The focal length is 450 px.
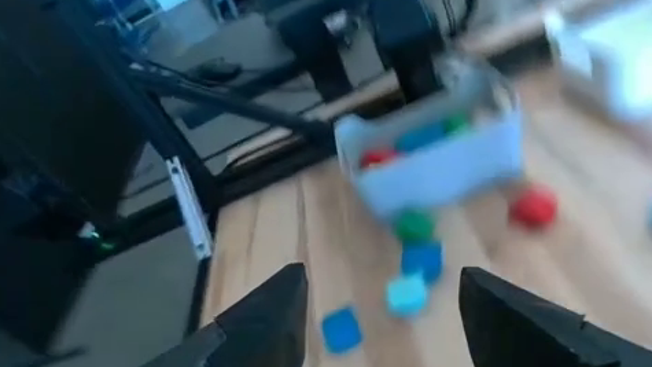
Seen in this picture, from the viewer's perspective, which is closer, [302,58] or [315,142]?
[315,142]

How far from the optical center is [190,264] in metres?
0.631

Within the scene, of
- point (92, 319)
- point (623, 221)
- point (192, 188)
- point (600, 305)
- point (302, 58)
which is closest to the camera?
point (600, 305)

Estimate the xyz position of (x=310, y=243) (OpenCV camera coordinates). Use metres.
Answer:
(-0.018, 0.073, 0.537)

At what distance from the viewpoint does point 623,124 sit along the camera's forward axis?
18.36 inches

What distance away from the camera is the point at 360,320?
416mm

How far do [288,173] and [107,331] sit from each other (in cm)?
177.5

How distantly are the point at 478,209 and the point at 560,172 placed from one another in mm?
92

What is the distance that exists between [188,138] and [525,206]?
0.523 m

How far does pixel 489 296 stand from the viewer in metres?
0.084

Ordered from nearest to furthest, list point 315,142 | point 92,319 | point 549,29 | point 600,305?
point 600,305, point 549,29, point 315,142, point 92,319

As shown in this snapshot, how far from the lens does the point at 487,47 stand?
0.691 metres

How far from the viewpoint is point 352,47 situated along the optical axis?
3.143 ft

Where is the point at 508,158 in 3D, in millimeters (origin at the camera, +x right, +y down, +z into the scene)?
(194, -26, 468)

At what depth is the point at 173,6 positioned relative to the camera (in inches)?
175.48

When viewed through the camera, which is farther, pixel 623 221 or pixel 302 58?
pixel 302 58

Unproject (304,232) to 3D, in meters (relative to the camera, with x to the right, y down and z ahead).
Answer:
(-0.027, 0.063, 0.560)

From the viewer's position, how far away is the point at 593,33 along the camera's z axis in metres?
0.548

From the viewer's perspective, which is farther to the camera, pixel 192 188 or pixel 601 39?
pixel 192 188

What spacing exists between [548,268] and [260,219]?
0.382 metres

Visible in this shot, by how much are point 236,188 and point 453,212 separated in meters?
0.359

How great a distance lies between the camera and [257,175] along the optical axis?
708mm

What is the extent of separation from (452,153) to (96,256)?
58.9cm
